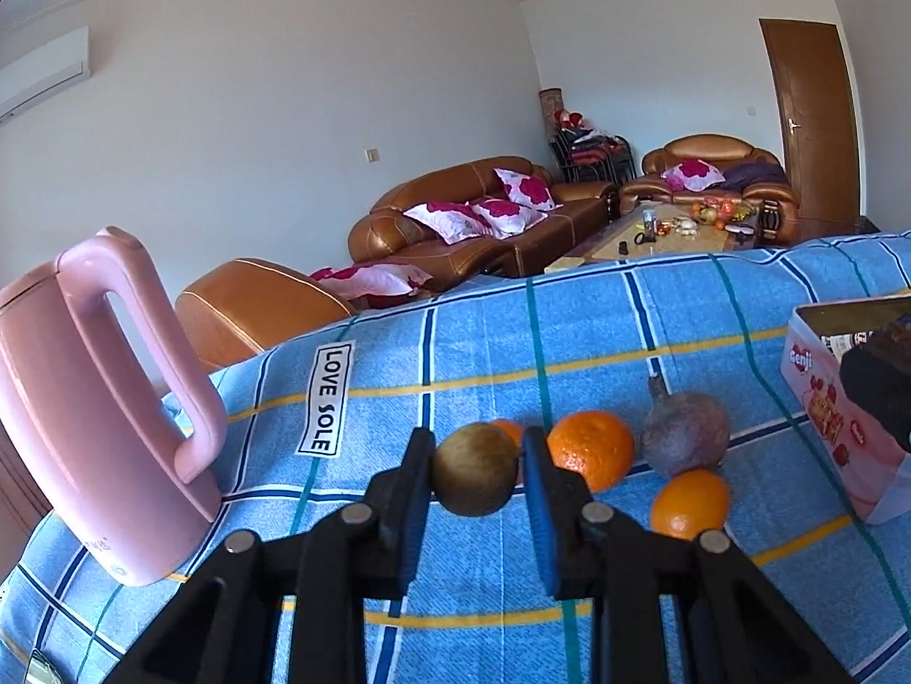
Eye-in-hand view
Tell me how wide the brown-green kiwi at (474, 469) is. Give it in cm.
2.4
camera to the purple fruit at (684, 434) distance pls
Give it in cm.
15.9
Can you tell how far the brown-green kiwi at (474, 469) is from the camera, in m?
0.100
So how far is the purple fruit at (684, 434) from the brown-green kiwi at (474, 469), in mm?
114
